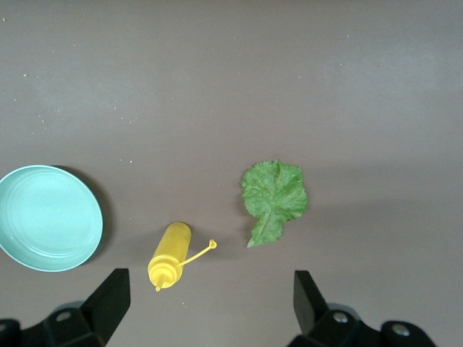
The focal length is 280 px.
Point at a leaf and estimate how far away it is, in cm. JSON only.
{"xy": [273, 191], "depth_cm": 50.1}
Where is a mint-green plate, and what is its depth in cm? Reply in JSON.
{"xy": [51, 212], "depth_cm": 50.8}
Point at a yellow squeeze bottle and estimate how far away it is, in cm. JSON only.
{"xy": [168, 262], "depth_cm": 38.3}
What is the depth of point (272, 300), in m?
0.553
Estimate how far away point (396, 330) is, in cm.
9.5
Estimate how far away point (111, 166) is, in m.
0.499
